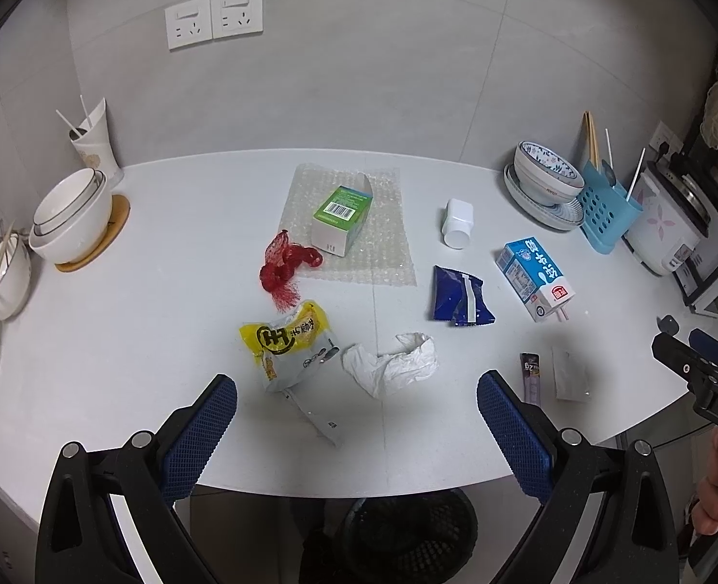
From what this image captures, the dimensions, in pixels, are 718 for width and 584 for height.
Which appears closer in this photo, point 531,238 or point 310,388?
point 310,388

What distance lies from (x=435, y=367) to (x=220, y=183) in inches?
17.11

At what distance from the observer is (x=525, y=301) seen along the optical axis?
0.358 meters

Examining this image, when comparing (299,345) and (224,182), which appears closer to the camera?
(299,345)

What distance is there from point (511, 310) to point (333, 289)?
23.1 cm

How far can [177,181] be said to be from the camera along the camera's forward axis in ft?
1.459

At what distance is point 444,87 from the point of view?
1.356ft

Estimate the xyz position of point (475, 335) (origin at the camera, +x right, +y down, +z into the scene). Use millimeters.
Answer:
(136, 50, 328)

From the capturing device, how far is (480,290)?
1.157 feet

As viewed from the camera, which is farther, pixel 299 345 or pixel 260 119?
pixel 260 119

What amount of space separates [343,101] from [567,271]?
47.8 cm

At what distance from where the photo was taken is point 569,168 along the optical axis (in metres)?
0.453

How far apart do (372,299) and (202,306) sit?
19.9 cm

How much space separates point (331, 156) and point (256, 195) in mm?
168

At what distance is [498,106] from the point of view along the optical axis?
43.2 cm

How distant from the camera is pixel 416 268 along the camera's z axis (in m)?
0.375

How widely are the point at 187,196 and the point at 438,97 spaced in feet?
1.513

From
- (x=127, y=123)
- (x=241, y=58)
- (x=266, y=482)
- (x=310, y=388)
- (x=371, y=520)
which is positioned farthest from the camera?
(x=371, y=520)

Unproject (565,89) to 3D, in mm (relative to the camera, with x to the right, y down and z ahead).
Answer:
(400, -393, 368)

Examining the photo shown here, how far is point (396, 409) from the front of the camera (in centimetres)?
27.3

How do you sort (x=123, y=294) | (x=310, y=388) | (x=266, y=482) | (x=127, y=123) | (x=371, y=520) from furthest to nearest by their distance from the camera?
1. (x=371, y=520)
2. (x=127, y=123)
3. (x=123, y=294)
4. (x=310, y=388)
5. (x=266, y=482)

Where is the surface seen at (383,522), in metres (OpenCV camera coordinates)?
(0.067, 0.608, 0.612)

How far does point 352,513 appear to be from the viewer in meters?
0.455
